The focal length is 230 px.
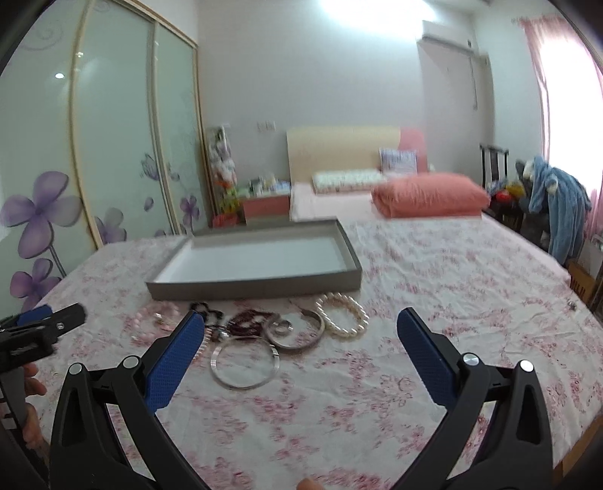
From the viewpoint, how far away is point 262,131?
83.73 inches

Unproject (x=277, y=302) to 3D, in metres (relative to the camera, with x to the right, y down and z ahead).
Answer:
(-0.030, 0.076, 0.297)

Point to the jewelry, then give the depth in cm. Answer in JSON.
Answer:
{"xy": [269, 326], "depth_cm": 25.5}

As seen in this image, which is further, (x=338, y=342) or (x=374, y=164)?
(x=374, y=164)

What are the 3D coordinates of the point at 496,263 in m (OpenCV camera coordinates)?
(0.352, 0.034, 0.309)

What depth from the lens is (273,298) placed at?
0.304m

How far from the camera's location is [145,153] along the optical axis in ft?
4.045

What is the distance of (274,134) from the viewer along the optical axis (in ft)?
7.036

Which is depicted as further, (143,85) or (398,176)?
(398,176)

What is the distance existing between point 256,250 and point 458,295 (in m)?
0.350

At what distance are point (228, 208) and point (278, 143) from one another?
82.4 cm

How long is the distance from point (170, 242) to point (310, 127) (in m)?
2.003

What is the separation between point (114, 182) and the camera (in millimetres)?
957

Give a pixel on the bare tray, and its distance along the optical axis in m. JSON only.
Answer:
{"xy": [260, 287], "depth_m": 0.295}

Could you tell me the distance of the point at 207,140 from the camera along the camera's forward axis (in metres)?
2.099

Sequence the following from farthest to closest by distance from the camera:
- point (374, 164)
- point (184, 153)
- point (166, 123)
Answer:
point (374, 164)
point (184, 153)
point (166, 123)

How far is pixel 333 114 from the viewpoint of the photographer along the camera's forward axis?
205.4 centimetres

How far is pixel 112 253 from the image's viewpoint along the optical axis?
19.40 inches

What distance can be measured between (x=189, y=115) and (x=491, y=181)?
321.0 cm
